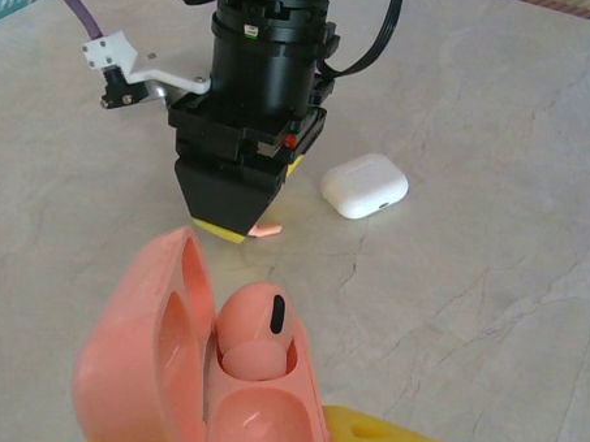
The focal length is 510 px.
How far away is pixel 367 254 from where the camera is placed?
349mm

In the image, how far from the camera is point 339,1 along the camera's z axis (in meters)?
0.591

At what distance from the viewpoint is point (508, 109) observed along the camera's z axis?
468mm

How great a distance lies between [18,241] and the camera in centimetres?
33.7

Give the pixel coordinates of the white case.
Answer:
(365, 185)

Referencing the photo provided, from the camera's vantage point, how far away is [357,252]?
0.349 meters

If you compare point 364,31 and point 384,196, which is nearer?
point 384,196

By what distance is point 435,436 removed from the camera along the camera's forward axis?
0.269 meters

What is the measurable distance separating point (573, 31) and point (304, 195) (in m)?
0.388

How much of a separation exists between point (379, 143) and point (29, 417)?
1.046 feet

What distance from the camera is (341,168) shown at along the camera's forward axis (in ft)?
1.232

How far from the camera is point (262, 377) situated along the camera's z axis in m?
0.088

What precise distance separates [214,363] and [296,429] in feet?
0.066

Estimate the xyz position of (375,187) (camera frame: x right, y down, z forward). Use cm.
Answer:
(5.6, -2.3, 36.5)

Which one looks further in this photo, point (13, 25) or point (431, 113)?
point (13, 25)

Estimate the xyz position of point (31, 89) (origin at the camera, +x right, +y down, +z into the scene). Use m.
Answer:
(-0.240, -0.121, 0.454)

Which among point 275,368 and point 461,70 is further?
point 461,70

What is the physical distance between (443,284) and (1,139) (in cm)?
36.0
